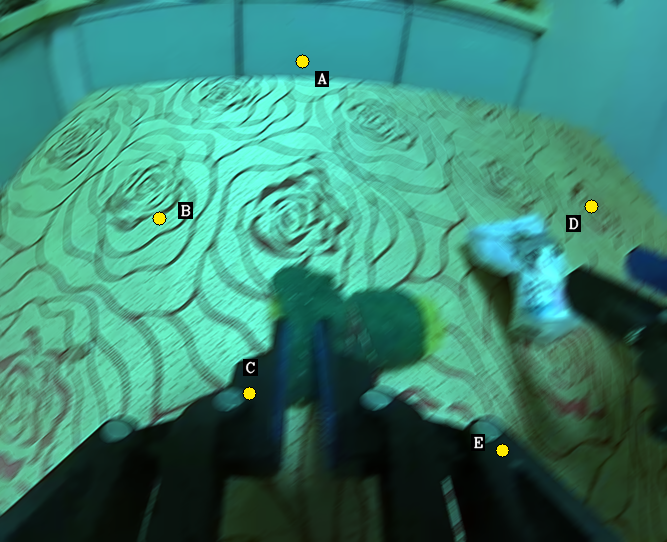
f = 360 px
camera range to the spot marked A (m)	0.670
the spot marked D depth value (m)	0.254
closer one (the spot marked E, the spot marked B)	spot marked E
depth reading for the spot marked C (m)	0.081
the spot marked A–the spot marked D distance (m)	0.644
